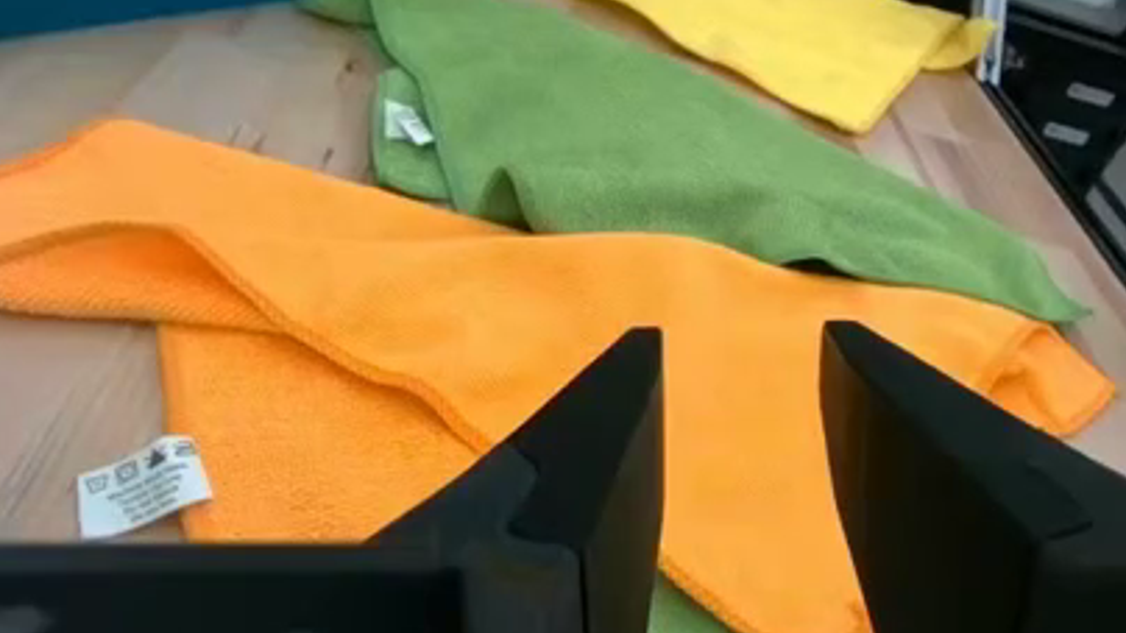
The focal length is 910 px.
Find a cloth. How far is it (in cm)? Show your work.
Location: (600, 140)
Edge pixels: (387, 72), (1059, 288)
Apparent size = √((1059 − 387)² + (288 − 72)²) = 706 px
Real size ≈ 34.5 cm
Distance from the camera = focal length × real size / apparent size = 910 × 34.5 / 706 = 44.5 cm
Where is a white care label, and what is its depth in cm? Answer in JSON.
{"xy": [149, 486], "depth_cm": 23.0}
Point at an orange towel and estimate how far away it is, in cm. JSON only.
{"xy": [383, 324], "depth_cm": 28.2}
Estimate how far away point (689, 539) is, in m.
0.26
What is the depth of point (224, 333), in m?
0.28
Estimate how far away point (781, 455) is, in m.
0.30
